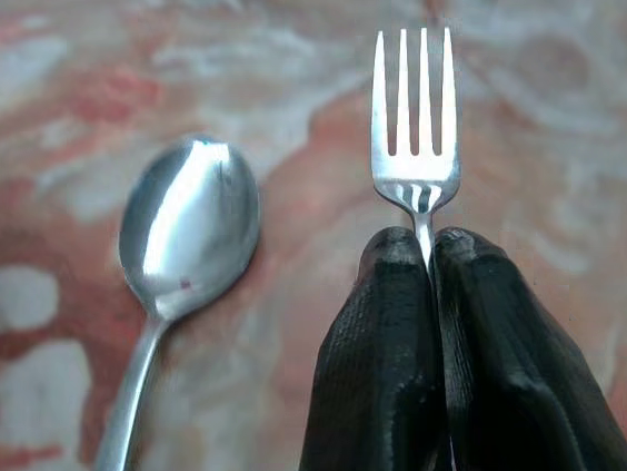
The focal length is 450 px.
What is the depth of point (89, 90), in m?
0.197
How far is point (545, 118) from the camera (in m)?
0.208
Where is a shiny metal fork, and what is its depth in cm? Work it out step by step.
Pixel: (420, 183)
Opposite edges: (371, 153), (458, 153)
Span in the image = 458 - 371 = 87 px
True span ≈ 2.6 cm
Depth = focal length · true span / span in the image = 450 · 2.6 / 87 = 13.4 cm
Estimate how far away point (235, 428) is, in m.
0.111
